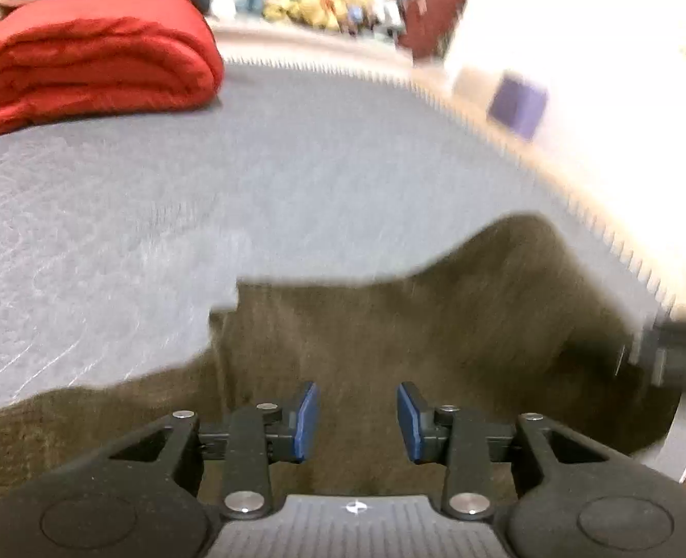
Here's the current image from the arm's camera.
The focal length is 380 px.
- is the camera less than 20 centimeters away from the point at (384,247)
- no
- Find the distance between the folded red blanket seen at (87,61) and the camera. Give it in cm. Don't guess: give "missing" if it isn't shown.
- About 49.6 centimeters.
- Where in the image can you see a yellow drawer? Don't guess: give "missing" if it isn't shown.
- missing
